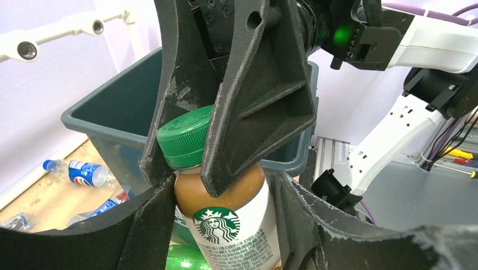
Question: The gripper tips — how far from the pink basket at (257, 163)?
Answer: not in this picture

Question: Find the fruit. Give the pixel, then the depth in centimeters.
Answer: not in view

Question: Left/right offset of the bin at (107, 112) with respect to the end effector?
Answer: 20.3 cm left

